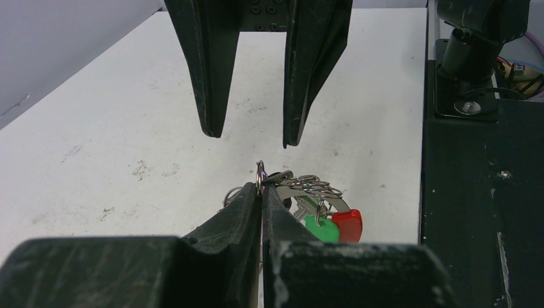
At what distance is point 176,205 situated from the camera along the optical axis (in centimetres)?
33.6

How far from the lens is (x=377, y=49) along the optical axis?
49.3 cm

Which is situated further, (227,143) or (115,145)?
(115,145)

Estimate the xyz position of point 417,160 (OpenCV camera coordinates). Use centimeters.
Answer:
(17.4, 0.3, 32.5)

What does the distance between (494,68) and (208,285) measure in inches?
20.97

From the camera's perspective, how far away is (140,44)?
669 mm

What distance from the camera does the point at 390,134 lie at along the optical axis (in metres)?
0.358

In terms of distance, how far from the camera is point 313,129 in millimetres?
384

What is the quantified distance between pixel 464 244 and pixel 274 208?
0.793ft

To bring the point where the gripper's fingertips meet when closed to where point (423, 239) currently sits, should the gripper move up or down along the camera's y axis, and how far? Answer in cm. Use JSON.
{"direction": "down", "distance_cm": 6.2}

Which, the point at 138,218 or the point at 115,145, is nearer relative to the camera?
the point at 138,218

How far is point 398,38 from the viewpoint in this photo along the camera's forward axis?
1.658ft

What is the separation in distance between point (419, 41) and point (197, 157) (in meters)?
0.432

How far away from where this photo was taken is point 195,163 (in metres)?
0.376

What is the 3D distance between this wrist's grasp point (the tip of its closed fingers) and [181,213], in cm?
21.0

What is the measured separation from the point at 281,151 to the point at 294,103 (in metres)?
0.231

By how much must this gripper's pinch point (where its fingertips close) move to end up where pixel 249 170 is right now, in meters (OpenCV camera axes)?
(-0.021, -0.001, 0.205)

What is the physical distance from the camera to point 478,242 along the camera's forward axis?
254 millimetres

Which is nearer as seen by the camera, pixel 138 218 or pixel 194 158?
pixel 138 218

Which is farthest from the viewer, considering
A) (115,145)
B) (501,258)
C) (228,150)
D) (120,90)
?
(120,90)

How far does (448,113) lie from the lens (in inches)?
14.01

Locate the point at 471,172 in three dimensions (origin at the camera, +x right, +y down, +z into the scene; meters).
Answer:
(0.221, 0.017, 0.301)

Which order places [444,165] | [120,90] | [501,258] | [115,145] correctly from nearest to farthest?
[501,258] < [444,165] < [115,145] < [120,90]

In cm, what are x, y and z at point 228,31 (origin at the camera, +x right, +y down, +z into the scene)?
(-2.4, -7.3, 16.0)

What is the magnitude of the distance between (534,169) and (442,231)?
0.431 feet

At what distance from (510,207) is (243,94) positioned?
1.229 ft

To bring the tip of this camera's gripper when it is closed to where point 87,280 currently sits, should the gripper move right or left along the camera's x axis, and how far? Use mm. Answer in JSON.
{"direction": "left", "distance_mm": 16}
